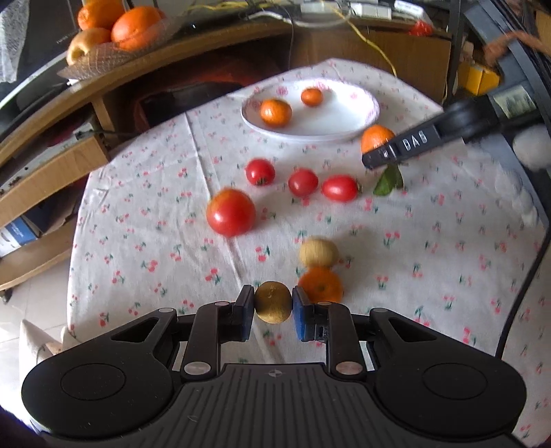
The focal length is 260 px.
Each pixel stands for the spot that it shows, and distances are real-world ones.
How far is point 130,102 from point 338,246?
1.500 ft

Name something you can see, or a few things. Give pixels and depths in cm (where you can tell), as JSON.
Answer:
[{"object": "tiled floor", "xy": [31, 299]}, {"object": "orange", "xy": [321, 285], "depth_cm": 17.1}, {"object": "plate", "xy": [364, 116]}, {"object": "brown kiwi", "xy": [273, 302], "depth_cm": 13.9}, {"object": "big tomato", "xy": [230, 213], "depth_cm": 20.7}]

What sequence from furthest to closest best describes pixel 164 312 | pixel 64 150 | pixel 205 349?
pixel 64 150, pixel 164 312, pixel 205 349

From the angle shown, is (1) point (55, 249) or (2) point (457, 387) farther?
(1) point (55, 249)

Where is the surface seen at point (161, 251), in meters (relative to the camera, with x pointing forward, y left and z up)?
(0.230, 0.108, -0.018)

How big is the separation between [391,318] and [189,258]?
181mm

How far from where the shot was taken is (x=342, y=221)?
0.230m

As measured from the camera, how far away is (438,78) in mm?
511

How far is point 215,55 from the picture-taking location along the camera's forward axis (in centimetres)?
44.6

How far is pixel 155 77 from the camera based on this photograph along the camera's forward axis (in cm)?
42.0

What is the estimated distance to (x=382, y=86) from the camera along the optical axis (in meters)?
0.388

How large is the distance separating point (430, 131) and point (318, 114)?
23.0cm

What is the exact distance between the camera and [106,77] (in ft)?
0.888

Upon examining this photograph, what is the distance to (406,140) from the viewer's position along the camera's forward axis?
0.161 meters

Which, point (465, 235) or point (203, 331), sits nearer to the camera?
point (203, 331)

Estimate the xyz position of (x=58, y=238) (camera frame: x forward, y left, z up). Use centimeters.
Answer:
(45.4, 51.5, -1.4)

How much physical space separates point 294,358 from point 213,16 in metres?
0.584

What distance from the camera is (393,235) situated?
214mm
